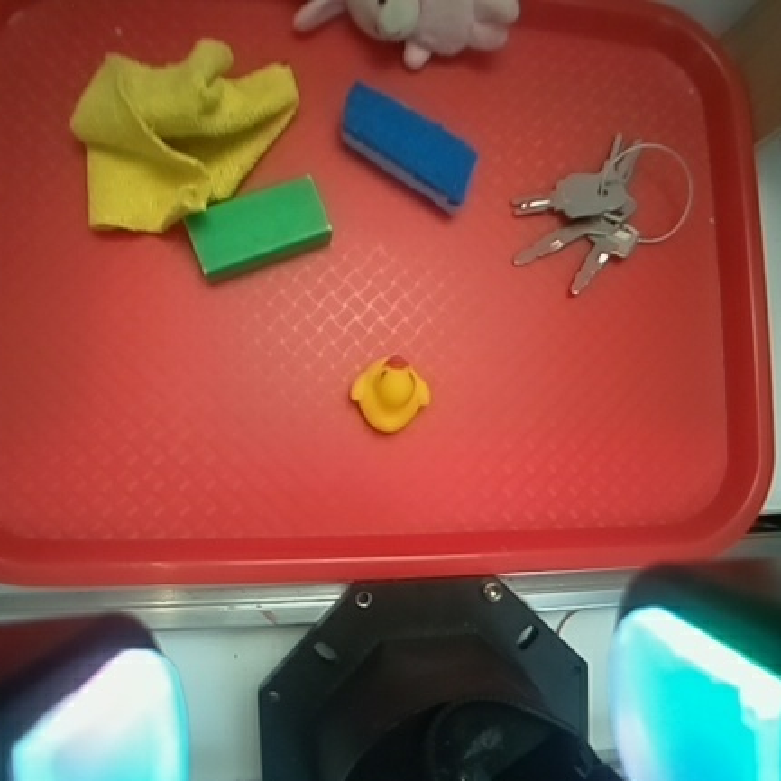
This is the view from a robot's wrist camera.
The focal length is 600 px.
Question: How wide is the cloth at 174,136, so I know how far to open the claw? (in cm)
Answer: About 6.2 centimetres

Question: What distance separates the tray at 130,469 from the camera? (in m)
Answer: About 0.257 metres

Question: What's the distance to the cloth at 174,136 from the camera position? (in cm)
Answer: About 24.1 centimetres

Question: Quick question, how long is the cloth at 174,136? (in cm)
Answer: About 9.1 centimetres

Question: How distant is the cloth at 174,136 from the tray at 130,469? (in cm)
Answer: About 14.2 centimetres

